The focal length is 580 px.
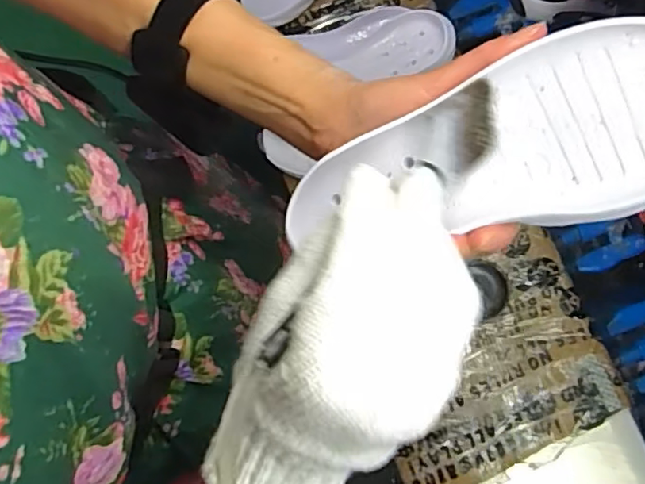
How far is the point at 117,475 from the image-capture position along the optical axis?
0.936 feet

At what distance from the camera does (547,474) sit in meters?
0.563

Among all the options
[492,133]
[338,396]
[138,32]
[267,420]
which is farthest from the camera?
[138,32]

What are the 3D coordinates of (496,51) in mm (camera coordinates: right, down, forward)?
(86, -93, 270)

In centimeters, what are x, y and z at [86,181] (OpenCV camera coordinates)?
(-9.7, -2.6, 25.2)

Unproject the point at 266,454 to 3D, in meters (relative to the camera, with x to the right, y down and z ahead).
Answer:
(-0.021, 0.084, 0.238)

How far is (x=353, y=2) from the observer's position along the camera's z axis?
2.195 feet

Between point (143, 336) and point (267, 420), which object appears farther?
point (143, 336)

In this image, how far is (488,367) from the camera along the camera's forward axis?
23.01 inches

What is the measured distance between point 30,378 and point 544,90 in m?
0.244

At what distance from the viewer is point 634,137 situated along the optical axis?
24.3 centimetres

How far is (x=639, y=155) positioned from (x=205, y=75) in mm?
241

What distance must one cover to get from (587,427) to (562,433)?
0.083 feet

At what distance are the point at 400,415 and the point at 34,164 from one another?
0.515 ft

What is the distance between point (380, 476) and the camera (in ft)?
2.487

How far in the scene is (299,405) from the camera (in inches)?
7.90

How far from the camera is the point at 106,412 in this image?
0.257 m

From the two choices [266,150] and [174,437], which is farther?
[266,150]

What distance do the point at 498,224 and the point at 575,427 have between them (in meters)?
0.393

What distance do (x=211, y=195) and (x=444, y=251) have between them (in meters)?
0.276

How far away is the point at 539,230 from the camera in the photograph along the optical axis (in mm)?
596

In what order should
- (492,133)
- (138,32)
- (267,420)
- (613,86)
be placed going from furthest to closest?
(138,32)
(492,133)
(613,86)
(267,420)

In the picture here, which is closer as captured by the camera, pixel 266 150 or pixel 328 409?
pixel 328 409
